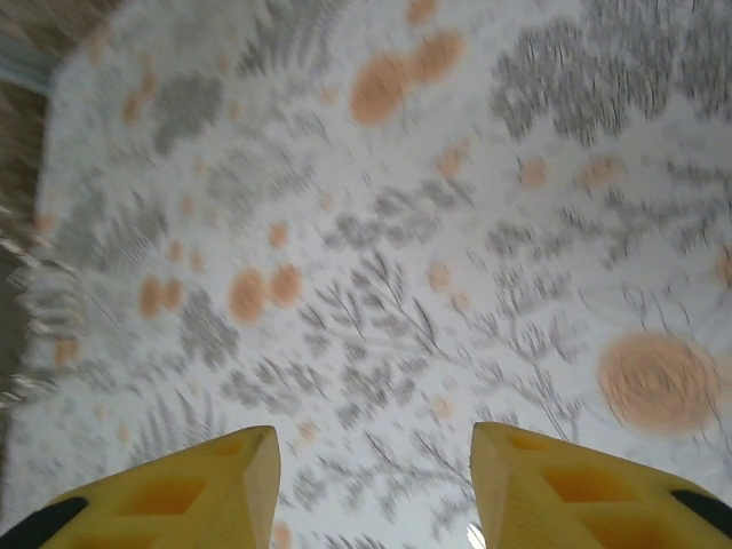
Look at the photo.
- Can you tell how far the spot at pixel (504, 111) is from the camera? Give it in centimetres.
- I'd estimate 22.8 cm.
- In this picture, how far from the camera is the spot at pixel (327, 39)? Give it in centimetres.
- Approximately 31.8 cm.
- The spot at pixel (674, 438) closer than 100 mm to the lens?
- nope
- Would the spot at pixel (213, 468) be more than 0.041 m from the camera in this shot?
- yep
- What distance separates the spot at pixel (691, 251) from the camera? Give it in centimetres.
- Roughly 17.3 cm.
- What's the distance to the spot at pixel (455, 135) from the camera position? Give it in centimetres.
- That's 24.4 cm.
